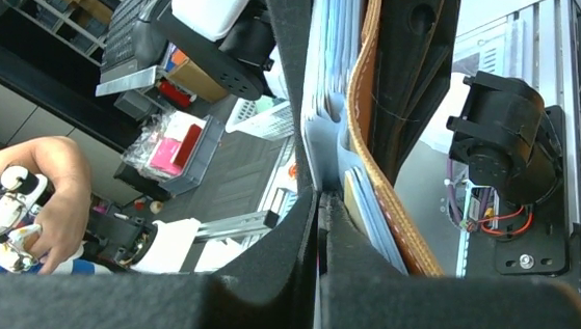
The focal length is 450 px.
- I want to know how far point column 294, row 191 is from the camera.
- 0.816 m
- I want to know how far point column 143, row 147 is from the camera.
- 3.901 m
- I want to know how far point column 284, row 236 is from the camera.
- 0.102 m
- I want to know how far point column 324, row 164 is from the camera.
- 0.141 m
